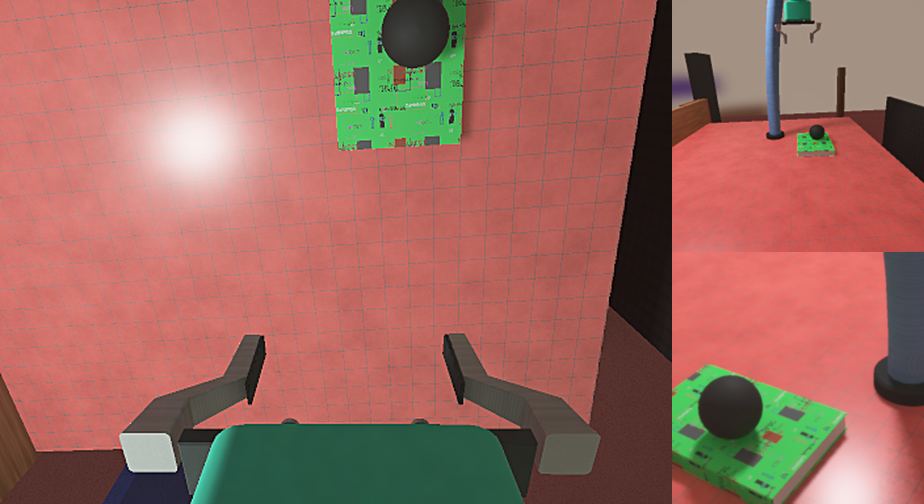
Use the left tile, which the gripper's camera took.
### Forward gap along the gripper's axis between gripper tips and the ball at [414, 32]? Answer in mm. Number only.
302

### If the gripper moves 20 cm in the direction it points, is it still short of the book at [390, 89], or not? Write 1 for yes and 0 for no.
1

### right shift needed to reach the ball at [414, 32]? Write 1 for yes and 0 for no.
1

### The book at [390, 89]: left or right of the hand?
right

